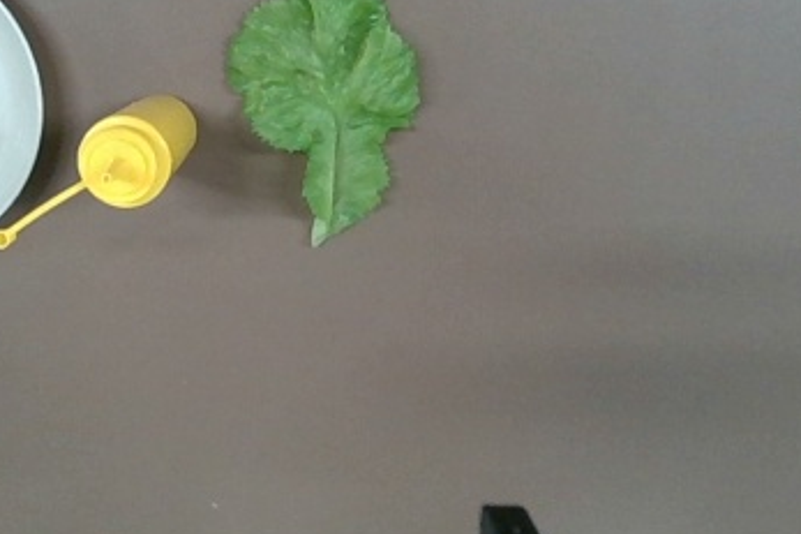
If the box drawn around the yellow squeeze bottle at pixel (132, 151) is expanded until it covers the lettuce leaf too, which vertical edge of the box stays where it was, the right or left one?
left

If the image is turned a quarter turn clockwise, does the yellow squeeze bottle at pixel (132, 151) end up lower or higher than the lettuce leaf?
higher

